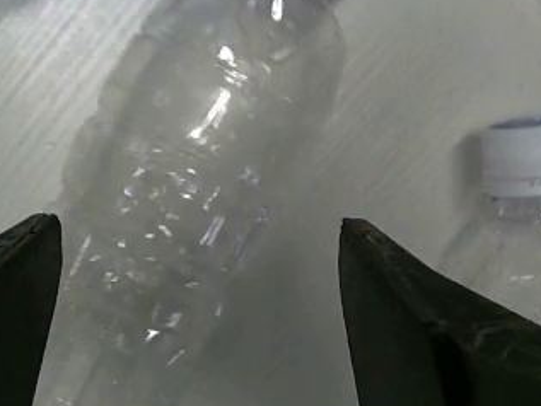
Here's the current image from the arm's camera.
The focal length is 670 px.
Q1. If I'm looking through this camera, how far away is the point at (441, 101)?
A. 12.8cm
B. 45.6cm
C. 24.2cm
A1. C

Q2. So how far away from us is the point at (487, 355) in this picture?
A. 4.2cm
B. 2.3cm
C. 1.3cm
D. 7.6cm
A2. D

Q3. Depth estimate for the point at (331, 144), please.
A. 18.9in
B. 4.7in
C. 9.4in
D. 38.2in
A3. C

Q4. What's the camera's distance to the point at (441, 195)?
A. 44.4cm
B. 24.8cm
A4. B

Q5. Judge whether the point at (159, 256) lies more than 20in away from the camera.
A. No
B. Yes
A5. A

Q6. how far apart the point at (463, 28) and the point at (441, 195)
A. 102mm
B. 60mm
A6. B

